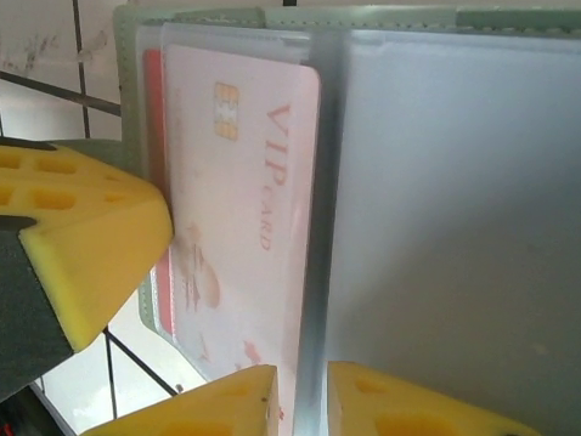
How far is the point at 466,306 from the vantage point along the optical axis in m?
0.077

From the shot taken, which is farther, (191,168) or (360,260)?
(191,168)

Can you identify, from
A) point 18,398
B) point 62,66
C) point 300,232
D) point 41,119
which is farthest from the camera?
point 18,398

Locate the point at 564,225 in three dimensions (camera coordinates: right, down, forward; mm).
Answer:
(38, 1, 66)

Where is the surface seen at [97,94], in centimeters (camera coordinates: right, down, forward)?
(-6.6, -4.2, 16.3)

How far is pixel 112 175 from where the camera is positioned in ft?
0.424

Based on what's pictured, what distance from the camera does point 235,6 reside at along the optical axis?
0.108m

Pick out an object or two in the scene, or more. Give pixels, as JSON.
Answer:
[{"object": "clear sleeve", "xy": [488, 254]}]

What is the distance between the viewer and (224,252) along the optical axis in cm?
11.6

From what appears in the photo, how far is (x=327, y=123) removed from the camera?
0.286ft

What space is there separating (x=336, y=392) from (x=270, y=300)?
31 millimetres

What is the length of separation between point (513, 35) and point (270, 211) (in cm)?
5.4

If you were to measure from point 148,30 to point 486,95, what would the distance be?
0.288ft

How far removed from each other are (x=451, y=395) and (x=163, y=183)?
0.090m

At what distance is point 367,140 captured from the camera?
0.085 m

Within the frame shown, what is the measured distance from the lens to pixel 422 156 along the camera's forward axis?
0.078m

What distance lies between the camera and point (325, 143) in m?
0.088
